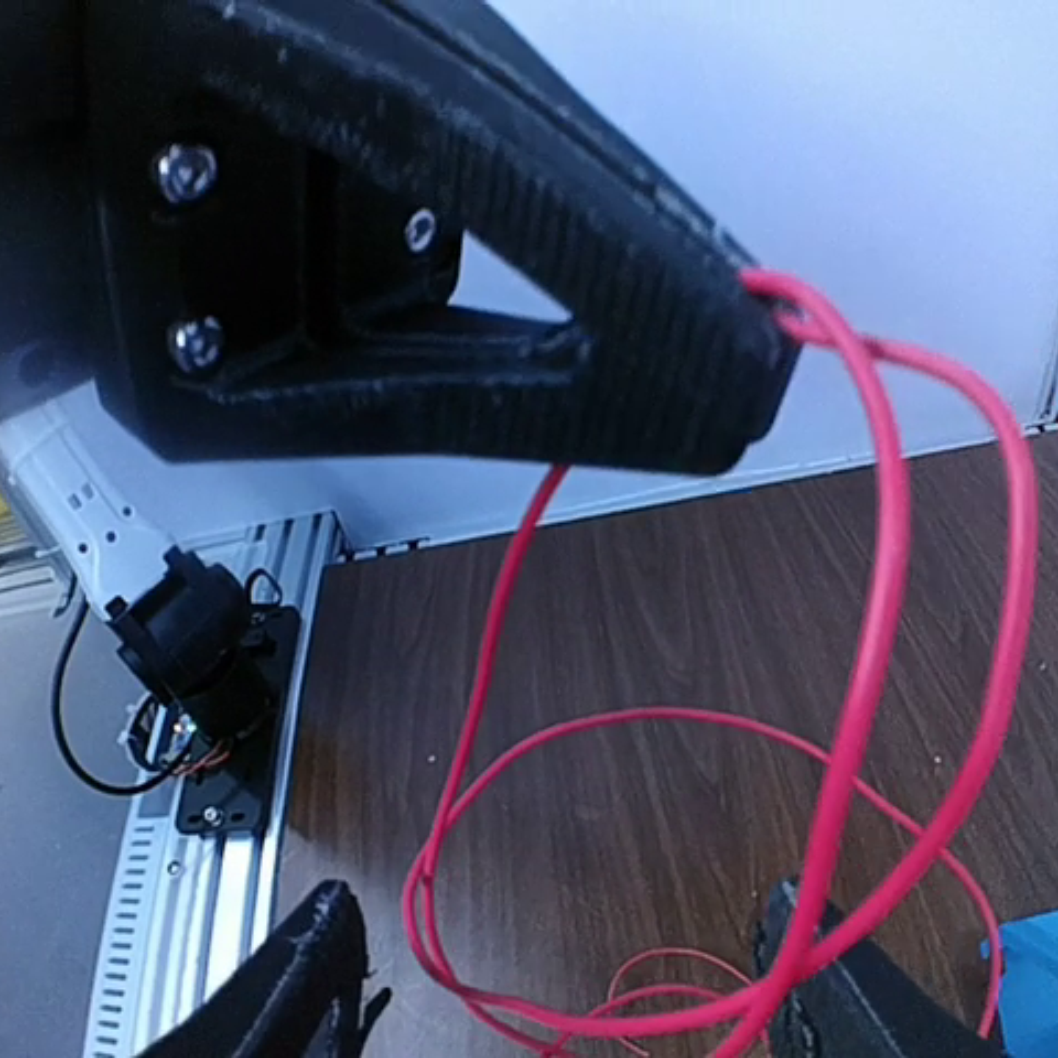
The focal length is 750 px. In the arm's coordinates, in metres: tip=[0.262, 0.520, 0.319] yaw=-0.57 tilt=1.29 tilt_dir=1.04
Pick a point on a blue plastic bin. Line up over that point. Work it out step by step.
Blue plastic bin: pixel (1052, 1008)
Spot straight below the gripper: below the picture
Error right in the picture ≈ 0.177 m
Error up in the picture ≈ 0.000 m
Picture right, in the arm's axes = (cos(yaw), sin(yaw)) = (cos(-0.57), sin(-0.57)) = (0.842, -0.540)
Picture up, in the arm's axes = (-sin(yaw), cos(yaw)) = (0.540, 0.842)
Move = error right · picture right + error up · picture up = 0.177 · (0.842, -0.540) + 0.000 · (0.540, 0.842) = (0.149, -0.096) m
Target = tip + move = (0.262, 0.520) + (0.149, -0.096) = (0.411, 0.424) m
Distance to move = √(0.149² + (-0.096)²) = 0.177 m
Lined up already (within 0.02 m)? 0.177 ≥ 0.02, so no
